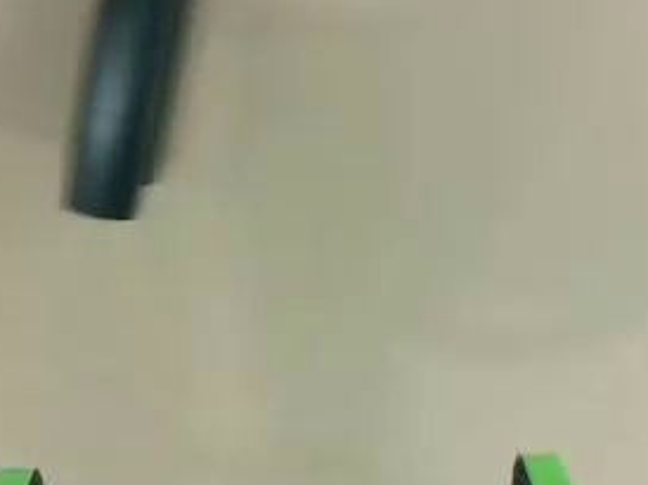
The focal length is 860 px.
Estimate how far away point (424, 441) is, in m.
0.422
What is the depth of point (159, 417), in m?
0.414
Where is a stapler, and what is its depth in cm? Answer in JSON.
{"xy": [138, 46], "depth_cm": 27.6}
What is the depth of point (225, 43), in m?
0.321
